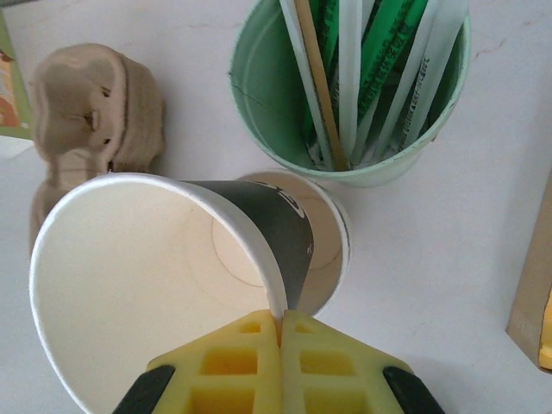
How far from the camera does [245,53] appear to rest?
0.170 meters

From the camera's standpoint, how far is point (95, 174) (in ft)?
0.947

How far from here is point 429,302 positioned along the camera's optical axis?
282mm

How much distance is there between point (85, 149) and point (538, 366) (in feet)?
1.217

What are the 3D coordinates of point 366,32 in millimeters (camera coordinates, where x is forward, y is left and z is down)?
(165, -45, -86)

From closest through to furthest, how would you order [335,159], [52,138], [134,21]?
[335,159] → [52,138] → [134,21]

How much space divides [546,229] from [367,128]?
5.76 inches

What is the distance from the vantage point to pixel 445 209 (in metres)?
0.277

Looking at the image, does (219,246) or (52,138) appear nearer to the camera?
(219,246)

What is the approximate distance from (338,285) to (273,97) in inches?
4.69

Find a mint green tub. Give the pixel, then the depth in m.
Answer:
(260,94), 0.192 m

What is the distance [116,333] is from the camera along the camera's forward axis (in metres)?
0.129

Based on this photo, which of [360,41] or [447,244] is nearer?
[360,41]

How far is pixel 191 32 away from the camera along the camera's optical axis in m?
0.348

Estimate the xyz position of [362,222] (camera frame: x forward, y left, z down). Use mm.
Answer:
(298, -78, 14)

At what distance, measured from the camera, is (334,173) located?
15.2 centimetres

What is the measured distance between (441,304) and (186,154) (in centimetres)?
27.7

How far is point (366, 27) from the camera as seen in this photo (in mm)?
164
